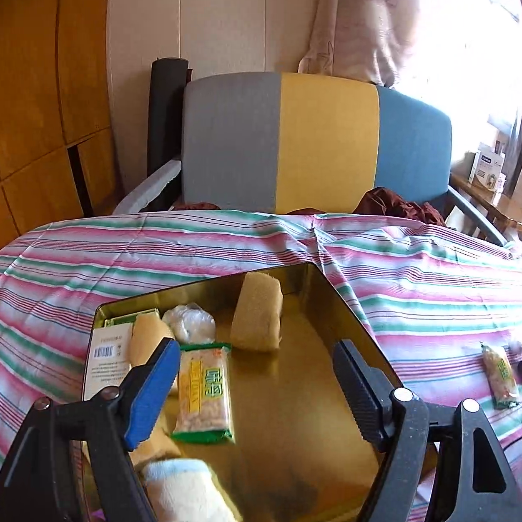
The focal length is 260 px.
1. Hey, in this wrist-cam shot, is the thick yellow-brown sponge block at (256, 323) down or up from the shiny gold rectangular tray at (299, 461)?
up
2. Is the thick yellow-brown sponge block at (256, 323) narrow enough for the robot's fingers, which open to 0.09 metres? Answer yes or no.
yes
